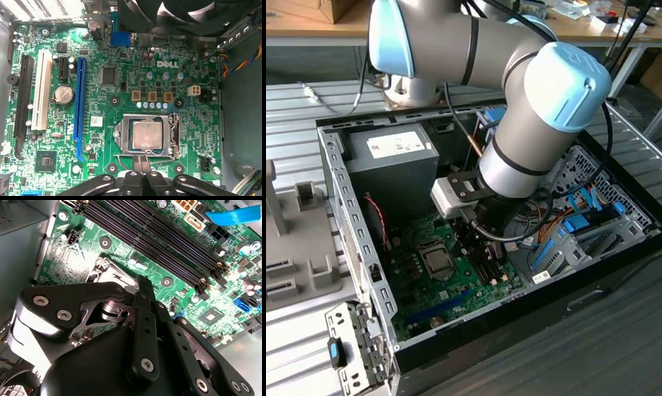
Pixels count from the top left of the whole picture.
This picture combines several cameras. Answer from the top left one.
> Is the cpu at (146,135) small enough across to fit a 0.01 meters opening?
nope
> How far away does the motherboard at (98,53) sit from the point where this was shot, in m?
roughly 0.192 meters
> Need depth of the cpu at (146,135) from the camera. Use m.
roughly 0.178 meters
